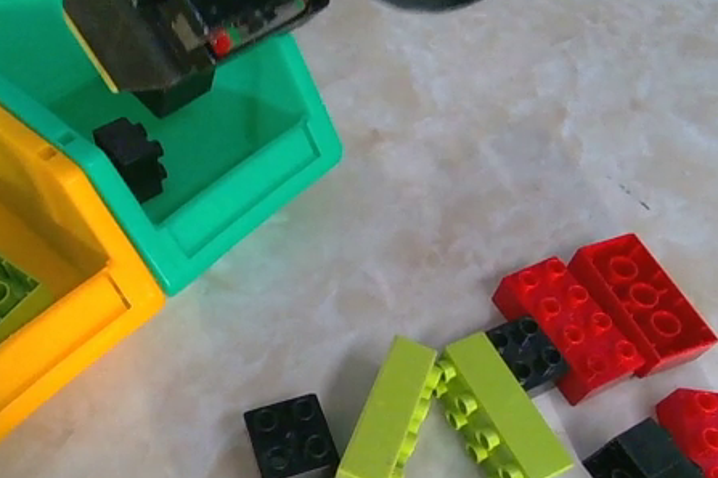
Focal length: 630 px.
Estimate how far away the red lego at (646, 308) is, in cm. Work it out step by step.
True size ≈ 6.5 cm
Edges: (604, 243), (682, 362)
Size in the image = √((682 − 604)² + (362 − 243)²) = 142 px
Depth = focal length × true size / size in the image = 630 × 6.5 / 142 = 28.8 cm
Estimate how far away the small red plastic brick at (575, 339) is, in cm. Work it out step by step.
True size ≈ 6.3 cm
Edges: (523, 270), (609, 384)
Size in the image = √((609 − 523)² + (384 − 270)²) = 143 px
Depth = focal length × true size / size in the image = 630 × 6.3 / 143 = 27.8 cm
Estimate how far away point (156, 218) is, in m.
0.329
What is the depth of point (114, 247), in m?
0.257
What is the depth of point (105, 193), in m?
0.252
